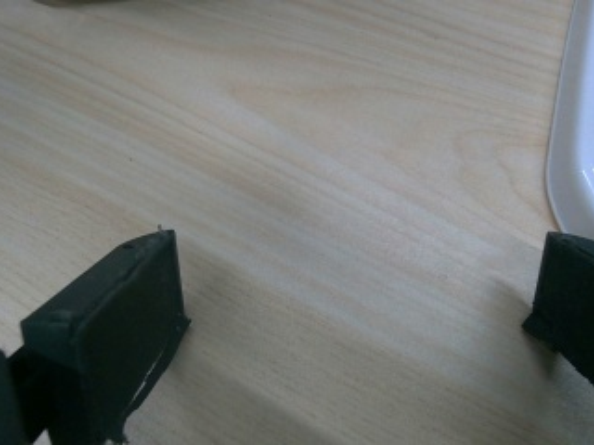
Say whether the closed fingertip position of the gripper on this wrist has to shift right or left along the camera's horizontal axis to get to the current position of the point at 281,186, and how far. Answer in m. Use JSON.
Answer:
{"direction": "left", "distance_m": 0.020}

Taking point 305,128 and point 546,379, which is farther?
point 305,128

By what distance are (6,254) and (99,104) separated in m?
0.055

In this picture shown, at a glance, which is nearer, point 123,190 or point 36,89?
point 123,190

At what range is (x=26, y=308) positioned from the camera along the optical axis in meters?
0.104

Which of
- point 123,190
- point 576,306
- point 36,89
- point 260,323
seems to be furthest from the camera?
point 36,89

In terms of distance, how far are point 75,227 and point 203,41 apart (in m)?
0.080

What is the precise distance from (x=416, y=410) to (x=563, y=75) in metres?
0.120

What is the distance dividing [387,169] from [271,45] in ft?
0.218

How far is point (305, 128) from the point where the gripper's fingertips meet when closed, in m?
0.041

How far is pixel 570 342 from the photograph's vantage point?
75 mm

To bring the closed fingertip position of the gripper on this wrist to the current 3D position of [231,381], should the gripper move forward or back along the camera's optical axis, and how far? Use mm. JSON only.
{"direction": "back", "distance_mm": 19}

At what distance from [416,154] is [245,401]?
0.082m

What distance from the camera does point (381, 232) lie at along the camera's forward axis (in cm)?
10.9

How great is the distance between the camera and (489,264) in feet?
0.337

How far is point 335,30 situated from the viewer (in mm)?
149

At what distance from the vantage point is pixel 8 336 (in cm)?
10.1

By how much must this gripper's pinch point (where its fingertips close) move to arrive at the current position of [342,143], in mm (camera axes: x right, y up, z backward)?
(-2, 31, -12)

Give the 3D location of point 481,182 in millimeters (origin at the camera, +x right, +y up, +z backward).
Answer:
(54, 12, -114)

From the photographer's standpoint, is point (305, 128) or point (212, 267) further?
point (305, 128)

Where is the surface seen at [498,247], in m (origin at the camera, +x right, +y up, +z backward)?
(0.054, -0.007, -0.104)

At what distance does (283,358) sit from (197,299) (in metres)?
0.026

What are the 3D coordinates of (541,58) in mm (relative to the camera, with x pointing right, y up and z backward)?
(87, 58, -137)

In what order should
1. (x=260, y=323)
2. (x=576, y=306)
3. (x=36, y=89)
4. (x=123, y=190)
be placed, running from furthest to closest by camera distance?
(x=36, y=89) → (x=123, y=190) → (x=260, y=323) → (x=576, y=306)

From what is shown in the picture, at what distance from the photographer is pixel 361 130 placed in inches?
4.95

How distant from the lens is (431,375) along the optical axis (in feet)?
0.297

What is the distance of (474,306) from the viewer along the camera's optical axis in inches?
3.84
